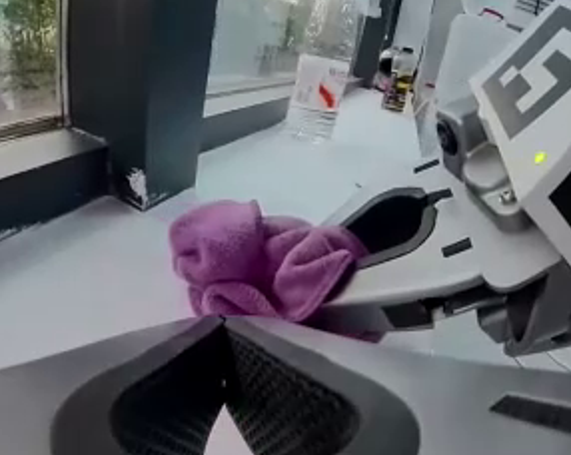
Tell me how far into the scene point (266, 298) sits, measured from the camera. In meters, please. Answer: 0.152 m
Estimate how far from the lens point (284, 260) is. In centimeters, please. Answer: 15.2 cm
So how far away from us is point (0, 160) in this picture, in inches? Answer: 6.5 in
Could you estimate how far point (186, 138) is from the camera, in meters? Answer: 0.259 m
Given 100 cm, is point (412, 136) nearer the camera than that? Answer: yep
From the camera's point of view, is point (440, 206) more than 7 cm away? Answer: yep
